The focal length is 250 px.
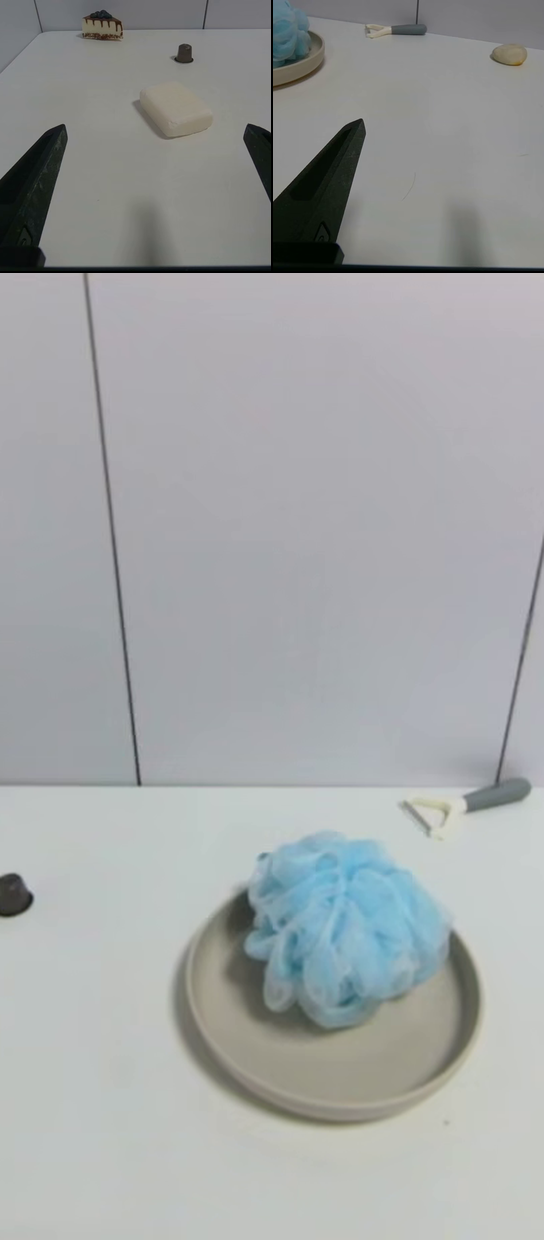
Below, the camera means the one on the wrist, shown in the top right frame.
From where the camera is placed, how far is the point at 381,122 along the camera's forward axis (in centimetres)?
31.4

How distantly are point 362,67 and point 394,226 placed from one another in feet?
0.98

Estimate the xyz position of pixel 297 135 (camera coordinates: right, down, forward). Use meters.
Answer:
(-0.122, -0.001, 0.287)

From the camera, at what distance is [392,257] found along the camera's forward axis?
18.5 cm

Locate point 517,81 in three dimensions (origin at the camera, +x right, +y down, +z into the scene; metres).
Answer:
(0.200, -0.098, 0.430)

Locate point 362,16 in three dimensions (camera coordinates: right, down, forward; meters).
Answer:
(-0.106, -0.281, 0.593)

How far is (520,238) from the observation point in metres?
0.20

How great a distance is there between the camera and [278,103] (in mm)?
331

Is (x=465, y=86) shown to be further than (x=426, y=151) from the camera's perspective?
Yes

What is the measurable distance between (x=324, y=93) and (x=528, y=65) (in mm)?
405

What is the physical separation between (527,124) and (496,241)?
0.19m

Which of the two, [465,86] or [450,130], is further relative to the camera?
[465,86]

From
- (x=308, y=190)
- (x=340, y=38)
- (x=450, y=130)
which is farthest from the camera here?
(x=340, y=38)

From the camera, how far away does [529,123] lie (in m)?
0.33

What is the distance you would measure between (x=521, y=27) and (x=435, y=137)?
16.87 inches

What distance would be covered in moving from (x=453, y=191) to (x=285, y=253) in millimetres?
188

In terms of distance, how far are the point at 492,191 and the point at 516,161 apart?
5.9 centimetres

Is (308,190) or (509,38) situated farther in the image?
(509,38)

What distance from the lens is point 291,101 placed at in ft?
1.11

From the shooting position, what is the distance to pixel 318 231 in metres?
0.08

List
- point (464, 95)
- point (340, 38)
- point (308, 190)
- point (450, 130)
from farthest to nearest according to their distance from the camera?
1. point (340, 38)
2. point (464, 95)
3. point (450, 130)
4. point (308, 190)

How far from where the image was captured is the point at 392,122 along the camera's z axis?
0.31 meters

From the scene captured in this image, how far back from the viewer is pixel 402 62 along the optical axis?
45.5 centimetres
